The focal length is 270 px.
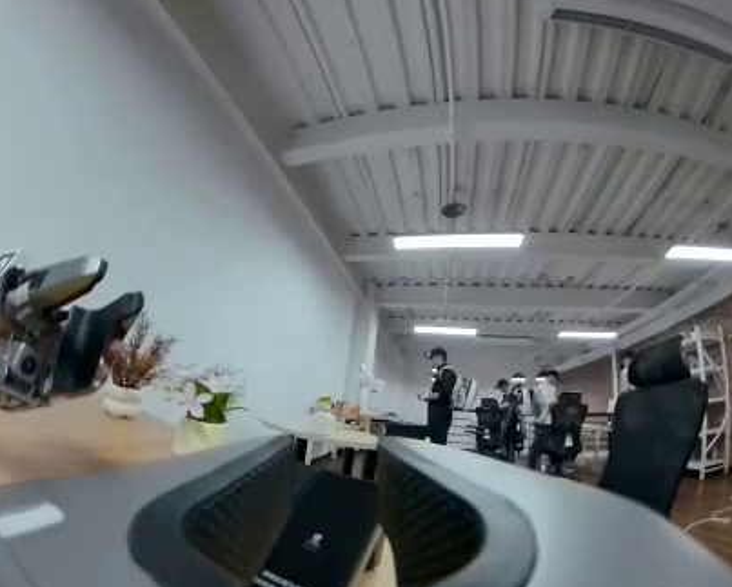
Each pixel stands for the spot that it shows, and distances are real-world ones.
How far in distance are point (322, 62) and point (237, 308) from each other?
1888 millimetres

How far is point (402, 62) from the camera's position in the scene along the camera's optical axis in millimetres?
1599

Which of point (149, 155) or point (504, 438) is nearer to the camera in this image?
point (149, 155)

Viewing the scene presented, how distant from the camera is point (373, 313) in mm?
4434

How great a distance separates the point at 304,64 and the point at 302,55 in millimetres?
72

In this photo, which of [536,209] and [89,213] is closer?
[89,213]

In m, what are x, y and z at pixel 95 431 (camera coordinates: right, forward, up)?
(-0.510, 0.339, -0.264)

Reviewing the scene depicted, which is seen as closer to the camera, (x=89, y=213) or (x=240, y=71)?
(x=89, y=213)

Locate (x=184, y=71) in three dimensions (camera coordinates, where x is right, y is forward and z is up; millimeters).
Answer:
(-1081, 1216, 1406)

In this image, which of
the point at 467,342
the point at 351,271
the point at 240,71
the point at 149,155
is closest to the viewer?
the point at 149,155

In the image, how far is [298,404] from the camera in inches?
107.72

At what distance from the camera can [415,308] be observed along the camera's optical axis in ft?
15.774

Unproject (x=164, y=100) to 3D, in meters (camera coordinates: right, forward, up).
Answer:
(-1.113, 1.134, 1.125)

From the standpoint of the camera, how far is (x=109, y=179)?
920mm

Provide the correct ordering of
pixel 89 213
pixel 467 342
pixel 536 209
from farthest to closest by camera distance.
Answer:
pixel 467 342, pixel 536 209, pixel 89 213

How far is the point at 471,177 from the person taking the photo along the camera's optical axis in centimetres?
251.3

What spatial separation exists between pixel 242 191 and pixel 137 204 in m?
0.875

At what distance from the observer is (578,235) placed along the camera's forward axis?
114.67 inches

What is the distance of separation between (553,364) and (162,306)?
19.974ft

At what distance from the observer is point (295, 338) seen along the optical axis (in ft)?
8.684

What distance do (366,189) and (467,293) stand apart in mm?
2652

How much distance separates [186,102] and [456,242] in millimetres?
2409

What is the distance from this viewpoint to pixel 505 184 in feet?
8.244
